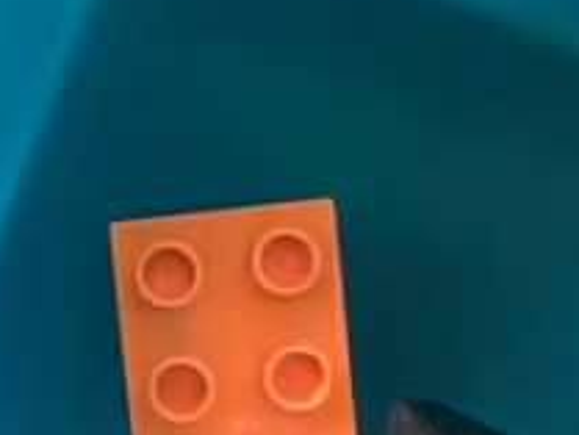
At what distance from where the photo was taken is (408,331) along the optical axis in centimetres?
15.1

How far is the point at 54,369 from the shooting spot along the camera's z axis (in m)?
0.144

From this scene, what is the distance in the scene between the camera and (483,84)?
0.152m

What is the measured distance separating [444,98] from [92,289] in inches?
2.52

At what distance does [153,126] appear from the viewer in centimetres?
14.6

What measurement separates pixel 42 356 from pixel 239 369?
0.044 m

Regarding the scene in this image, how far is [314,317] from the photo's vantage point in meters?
0.118

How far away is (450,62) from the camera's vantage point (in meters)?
0.151

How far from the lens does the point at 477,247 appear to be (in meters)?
0.152

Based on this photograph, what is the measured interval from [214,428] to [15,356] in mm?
45

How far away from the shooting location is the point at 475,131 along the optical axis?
15.2 centimetres

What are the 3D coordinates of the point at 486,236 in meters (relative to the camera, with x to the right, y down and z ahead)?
(0.030, 0.003, 0.152)

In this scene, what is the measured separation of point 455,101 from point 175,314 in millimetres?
61

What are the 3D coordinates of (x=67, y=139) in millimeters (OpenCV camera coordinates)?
(-36, -13, 144)
